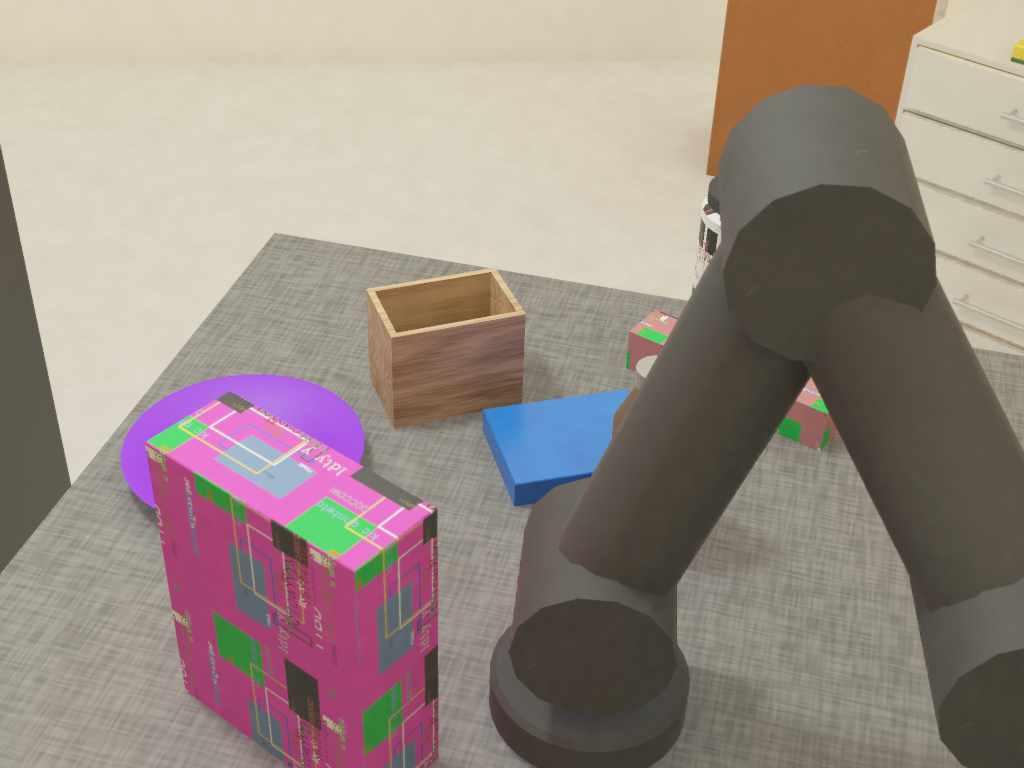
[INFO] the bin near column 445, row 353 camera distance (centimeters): 110
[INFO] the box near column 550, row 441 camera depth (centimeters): 108
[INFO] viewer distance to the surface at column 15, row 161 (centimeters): 313
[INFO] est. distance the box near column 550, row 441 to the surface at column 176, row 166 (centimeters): 226
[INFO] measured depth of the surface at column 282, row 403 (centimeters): 113
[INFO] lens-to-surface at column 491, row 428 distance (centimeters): 109
